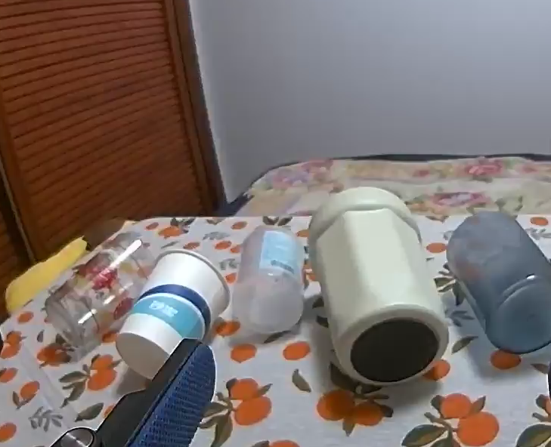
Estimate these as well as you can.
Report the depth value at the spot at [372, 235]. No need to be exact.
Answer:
0.3 metres.
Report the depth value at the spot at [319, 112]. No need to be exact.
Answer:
2.3 metres.
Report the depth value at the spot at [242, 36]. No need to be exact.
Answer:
2.3 metres.
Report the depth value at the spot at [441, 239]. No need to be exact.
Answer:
0.4 metres.
